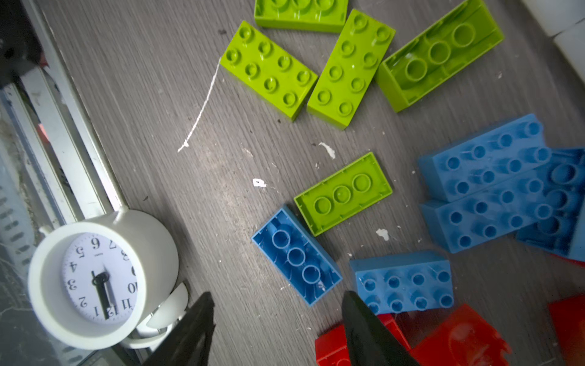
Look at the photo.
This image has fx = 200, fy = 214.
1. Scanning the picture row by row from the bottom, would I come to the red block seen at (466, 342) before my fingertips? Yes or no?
Yes.
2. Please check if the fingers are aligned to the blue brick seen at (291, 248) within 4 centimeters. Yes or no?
Yes
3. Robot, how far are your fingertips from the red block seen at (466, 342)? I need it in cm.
Looks like 12.6 centimeters.
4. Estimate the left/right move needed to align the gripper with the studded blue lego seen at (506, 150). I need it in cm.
Looks like 14.6 centimeters to the right.
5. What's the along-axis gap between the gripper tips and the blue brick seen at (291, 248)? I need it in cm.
I'd say 5.0 centimeters.
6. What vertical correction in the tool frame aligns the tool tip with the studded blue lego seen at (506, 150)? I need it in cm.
It's 4.7 centimeters up.
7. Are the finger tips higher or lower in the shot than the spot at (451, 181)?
The finger tips are lower in the shot.
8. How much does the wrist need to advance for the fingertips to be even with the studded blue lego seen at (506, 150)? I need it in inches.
About 2.4 inches.
